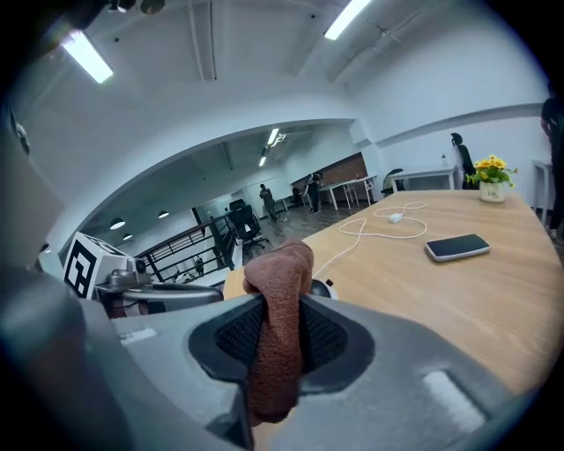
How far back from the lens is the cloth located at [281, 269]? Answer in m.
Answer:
0.10
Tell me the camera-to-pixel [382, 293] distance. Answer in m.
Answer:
0.20
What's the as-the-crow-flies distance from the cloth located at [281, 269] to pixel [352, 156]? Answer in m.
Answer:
4.04
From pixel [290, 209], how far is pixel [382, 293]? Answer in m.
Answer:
5.32
